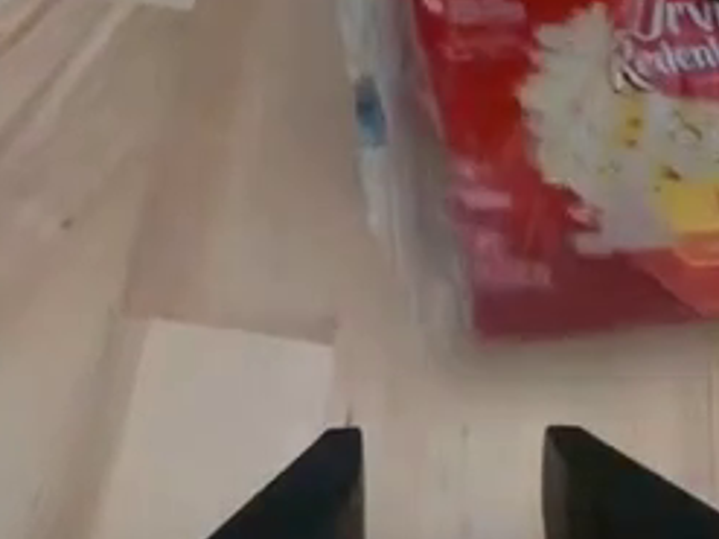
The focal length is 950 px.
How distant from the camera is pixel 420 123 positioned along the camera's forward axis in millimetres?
223

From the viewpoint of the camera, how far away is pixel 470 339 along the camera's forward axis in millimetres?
205

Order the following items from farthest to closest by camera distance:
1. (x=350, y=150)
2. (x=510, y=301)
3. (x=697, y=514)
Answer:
(x=350, y=150) > (x=510, y=301) > (x=697, y=514)

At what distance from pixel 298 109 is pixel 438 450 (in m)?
0.085

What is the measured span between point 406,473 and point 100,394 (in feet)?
0.212

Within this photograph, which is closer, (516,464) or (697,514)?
(697,514)

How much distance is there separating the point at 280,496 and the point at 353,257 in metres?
0.128

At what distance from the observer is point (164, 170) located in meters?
0.212

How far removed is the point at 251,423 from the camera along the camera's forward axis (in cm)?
19.3

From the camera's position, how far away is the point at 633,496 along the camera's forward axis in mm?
84

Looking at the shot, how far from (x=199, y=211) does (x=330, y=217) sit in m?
0.029

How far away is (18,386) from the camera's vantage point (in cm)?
19.1

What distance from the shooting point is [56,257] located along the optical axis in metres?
0.202

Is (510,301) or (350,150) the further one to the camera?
(350,150)

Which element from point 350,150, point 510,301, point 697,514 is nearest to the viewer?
point 697,514

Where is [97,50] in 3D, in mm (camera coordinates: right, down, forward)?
(-61, -51, 222)

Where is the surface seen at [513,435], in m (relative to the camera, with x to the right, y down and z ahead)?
(0.033, 0.035, 0.198)

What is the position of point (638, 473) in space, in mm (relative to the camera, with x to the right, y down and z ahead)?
(27, 20, 90)

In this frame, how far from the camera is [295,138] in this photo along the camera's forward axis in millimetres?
219

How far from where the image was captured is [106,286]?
0.201 m

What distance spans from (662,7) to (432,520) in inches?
5.06

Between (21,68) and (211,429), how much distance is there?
0.095 m
